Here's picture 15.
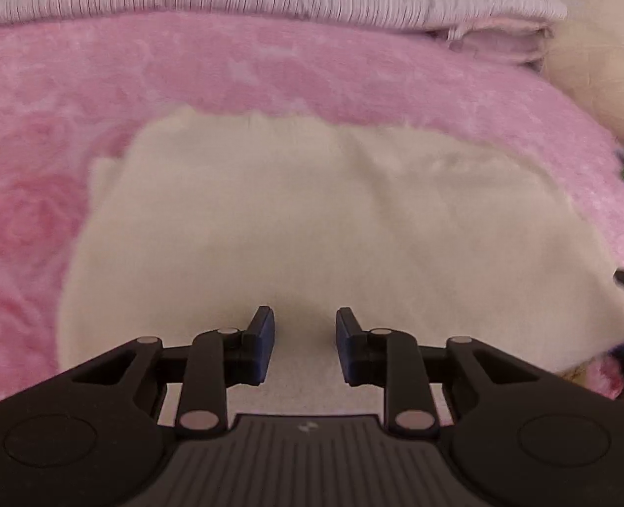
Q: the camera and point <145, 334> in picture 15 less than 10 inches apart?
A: yes
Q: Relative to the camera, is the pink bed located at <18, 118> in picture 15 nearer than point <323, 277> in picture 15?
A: no
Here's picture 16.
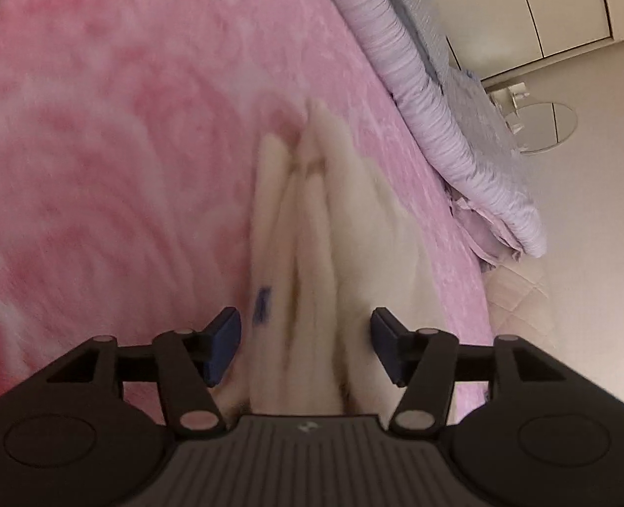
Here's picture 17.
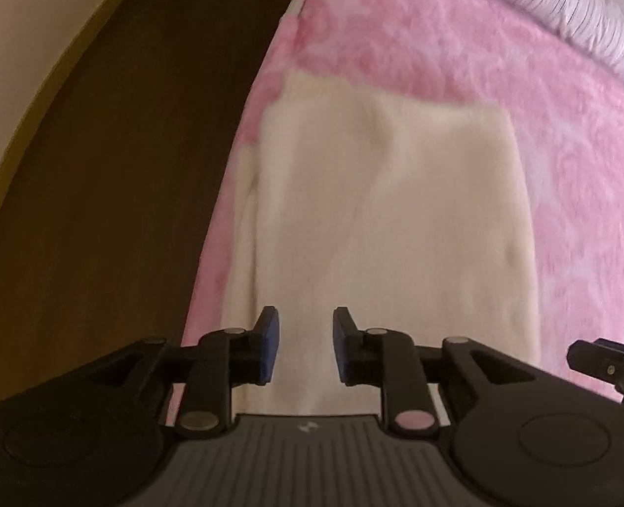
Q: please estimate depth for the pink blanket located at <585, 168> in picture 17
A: Around 14.6 inches.
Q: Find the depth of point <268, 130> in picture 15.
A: Its depth is about 11.6 inches.
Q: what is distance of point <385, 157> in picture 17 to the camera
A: 10.7 inches from the camera.
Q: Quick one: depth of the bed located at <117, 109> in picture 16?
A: Maybe 5.6 inches.
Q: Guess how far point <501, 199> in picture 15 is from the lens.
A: Roughly 11.5 inches from the viewpoint.
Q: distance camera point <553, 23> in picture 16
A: Roughly 59.8 inches.
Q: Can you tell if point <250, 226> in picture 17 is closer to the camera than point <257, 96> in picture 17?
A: yes
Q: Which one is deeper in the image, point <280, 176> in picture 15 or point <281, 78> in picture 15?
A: Point <281, 78> in picture 15 sits farther back.
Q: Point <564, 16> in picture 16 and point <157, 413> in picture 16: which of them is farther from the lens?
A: The more distant is point <564, 16> in picture 16.
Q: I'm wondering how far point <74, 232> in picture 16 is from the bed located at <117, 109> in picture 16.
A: Estimated: 2.6 inches.
